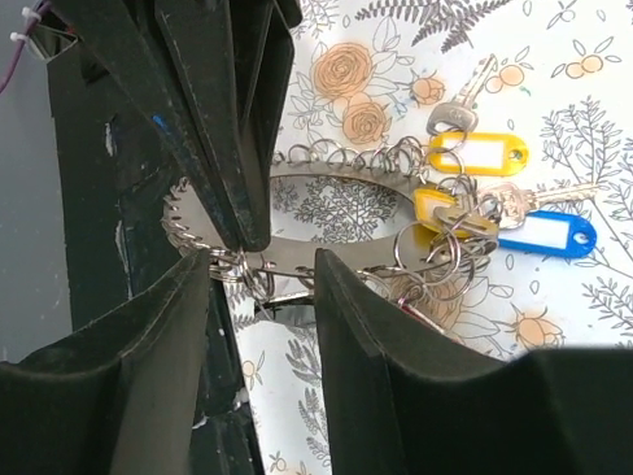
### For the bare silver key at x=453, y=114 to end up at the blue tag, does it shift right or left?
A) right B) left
A

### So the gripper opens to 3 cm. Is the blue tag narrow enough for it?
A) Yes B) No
A

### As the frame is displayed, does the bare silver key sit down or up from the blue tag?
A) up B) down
A

